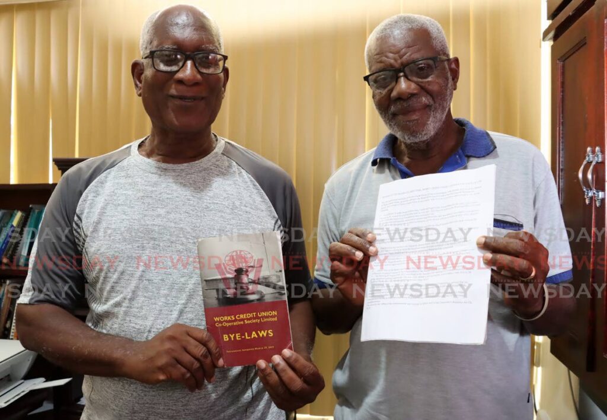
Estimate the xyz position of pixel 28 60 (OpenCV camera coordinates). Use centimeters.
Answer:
(-179, -97, 271)

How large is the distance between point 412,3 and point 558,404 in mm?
2173

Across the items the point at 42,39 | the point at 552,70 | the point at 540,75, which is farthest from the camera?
the point at 42,39

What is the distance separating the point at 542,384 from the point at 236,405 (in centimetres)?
180

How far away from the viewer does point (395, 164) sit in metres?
1.13

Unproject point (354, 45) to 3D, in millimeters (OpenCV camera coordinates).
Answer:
(285, -925, 2340)

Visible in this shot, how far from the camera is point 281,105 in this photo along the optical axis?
2.44m

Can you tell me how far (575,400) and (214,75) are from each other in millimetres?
2079

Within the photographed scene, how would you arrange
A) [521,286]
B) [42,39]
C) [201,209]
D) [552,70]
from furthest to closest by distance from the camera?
[42,39], [552,70], [201,209], [521,286]

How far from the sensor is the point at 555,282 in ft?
3.27

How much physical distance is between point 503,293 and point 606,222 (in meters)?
0.70

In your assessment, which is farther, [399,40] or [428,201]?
[399,40]

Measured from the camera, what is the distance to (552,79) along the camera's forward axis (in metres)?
1.72

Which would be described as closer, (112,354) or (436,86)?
(112,354)

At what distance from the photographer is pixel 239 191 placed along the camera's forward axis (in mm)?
1062

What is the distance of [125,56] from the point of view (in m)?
2.62

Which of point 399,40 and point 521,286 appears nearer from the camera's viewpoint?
point 521,286

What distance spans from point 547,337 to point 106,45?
9.86 ft

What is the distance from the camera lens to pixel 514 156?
1053 millimetres

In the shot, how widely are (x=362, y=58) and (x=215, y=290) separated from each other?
1840 millimetres

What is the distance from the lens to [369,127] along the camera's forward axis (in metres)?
2.34

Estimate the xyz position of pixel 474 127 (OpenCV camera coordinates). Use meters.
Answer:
(0.47, -0.22, 1.14)

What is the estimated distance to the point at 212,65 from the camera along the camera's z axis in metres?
1.03
